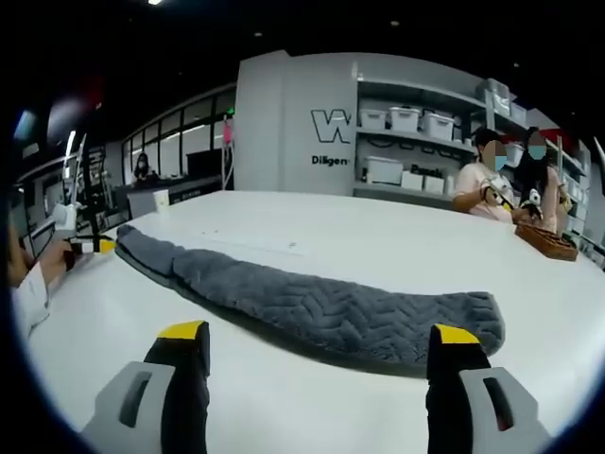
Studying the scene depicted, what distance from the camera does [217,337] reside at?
172 mm

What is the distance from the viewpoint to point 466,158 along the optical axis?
1949mm

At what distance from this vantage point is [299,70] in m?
2.059

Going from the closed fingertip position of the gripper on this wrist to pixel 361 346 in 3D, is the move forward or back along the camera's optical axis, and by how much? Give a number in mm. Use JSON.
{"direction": "forward", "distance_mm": 21}

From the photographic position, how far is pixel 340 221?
0.555m

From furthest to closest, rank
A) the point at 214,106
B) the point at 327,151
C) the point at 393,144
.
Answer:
the point at 214,106 → the point at 327,151 → the point at 393,144

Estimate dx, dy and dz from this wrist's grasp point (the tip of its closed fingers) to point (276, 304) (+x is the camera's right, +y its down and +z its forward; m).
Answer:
(-0.048, 0.012, 0.061)

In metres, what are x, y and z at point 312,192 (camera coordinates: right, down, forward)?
(-0.021, -0.588, 2.686)

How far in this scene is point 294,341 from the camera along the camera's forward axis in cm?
17.8

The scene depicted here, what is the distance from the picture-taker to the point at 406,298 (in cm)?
20.0

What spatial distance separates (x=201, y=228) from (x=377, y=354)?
502 mm

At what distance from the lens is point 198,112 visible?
3.069 m

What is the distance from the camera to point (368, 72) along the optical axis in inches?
75.13

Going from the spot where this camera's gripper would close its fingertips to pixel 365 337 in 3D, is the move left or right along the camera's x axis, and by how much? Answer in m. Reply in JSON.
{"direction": "right", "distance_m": 0.033}

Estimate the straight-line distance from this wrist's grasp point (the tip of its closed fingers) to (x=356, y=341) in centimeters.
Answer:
4.9

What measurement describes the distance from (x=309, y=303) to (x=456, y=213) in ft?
3.027

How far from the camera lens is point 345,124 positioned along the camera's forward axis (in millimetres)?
2270

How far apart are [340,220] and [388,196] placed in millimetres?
2031

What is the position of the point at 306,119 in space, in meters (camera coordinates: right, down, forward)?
(-0.096, -1.541, 2.344)

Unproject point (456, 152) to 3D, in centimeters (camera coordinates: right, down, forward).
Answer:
(186.2, -108.9, 197.7)

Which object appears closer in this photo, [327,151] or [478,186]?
[478,186]

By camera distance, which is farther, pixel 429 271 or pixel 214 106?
pixel 214 106

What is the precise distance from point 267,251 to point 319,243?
0.355ft

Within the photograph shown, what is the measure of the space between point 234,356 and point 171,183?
266.6 cm

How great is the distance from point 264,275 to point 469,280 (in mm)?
335

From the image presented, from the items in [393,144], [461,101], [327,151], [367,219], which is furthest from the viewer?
[327,151]
